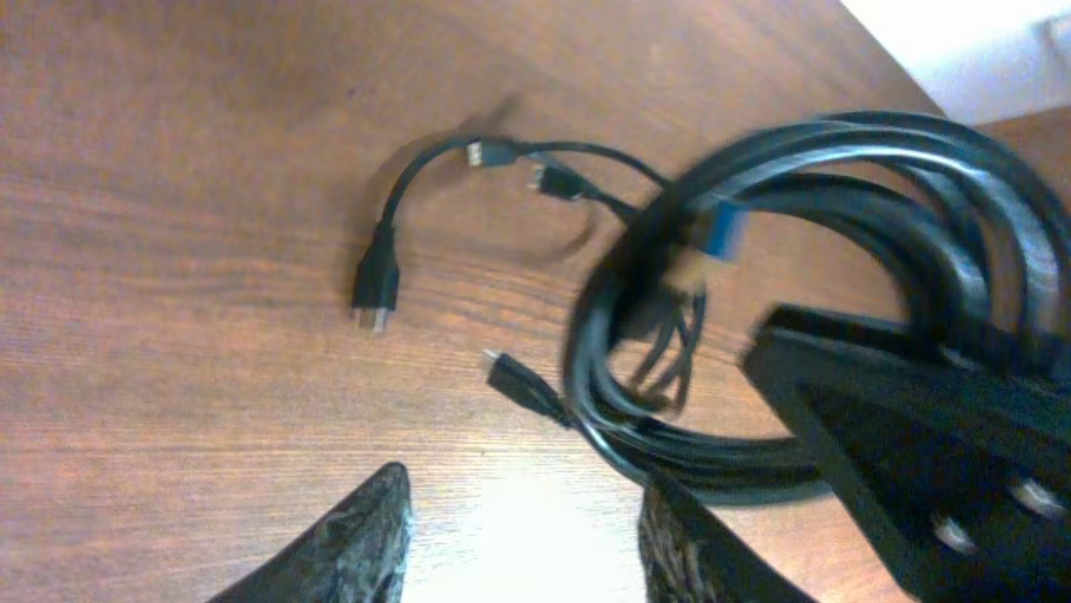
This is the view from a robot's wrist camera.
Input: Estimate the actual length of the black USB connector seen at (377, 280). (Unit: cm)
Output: around 5.3cm
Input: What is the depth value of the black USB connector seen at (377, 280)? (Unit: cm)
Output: 26.9cm from the camera.
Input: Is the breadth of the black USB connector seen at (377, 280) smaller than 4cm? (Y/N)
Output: Y
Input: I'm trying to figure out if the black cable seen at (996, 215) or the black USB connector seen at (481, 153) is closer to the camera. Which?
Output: The closer one is the black cable.
